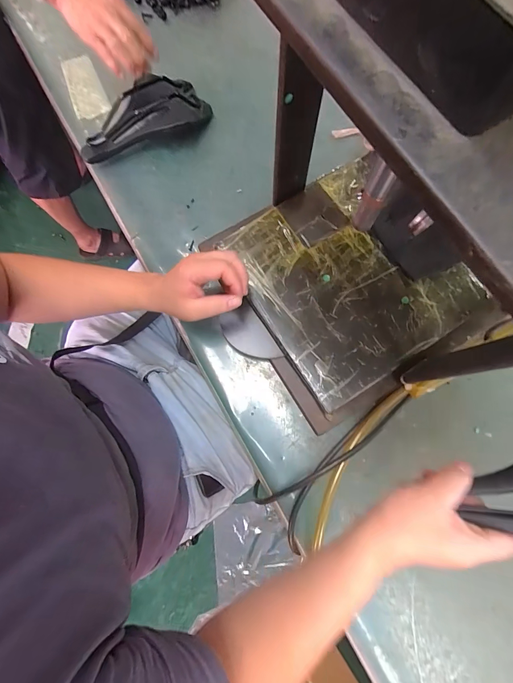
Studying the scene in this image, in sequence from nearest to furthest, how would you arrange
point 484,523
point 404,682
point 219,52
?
point 484,523, point 404,682, point 219,52

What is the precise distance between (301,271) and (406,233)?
17.3cm

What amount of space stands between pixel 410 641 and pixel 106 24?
0.919 m

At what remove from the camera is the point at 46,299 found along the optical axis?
0.418 m

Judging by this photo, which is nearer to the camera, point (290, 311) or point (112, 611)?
point (112, 611)

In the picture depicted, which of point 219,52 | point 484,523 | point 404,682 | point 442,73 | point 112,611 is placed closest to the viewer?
point 442,73

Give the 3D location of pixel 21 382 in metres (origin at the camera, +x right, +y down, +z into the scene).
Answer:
(-0.195, 0.034, 0.263)

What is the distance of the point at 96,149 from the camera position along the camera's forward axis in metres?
0.533

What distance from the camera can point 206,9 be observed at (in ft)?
2.054

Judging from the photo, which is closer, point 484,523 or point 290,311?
point 484,523

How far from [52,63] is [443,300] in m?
0.822

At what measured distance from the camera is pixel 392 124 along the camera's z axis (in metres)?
0.121

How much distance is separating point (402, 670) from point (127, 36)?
36.17 inches

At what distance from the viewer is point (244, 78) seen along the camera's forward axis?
571 mm

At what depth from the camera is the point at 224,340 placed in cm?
47.7

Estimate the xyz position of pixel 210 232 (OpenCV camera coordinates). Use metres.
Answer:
(-0.077, -0.182, 0.527)

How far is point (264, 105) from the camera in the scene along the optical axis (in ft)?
1.943

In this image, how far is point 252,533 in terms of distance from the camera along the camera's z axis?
111.2 cm

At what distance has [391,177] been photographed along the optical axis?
0.229 metres

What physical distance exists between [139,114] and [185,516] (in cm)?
63.6

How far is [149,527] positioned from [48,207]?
3.520ft

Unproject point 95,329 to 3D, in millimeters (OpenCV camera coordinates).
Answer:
(-302, -23, 596)
